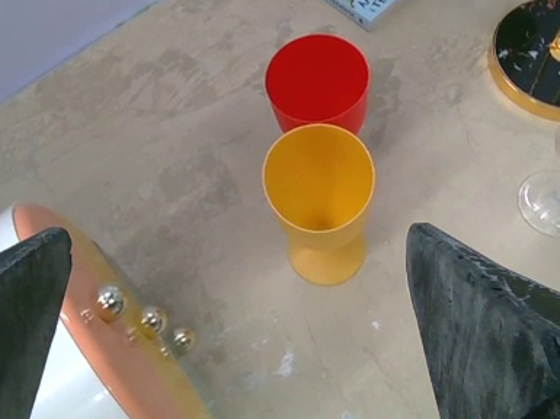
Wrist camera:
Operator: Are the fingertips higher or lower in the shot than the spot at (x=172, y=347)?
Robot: higher
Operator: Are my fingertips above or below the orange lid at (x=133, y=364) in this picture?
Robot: above
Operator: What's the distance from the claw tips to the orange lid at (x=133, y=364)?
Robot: 20.7 cm
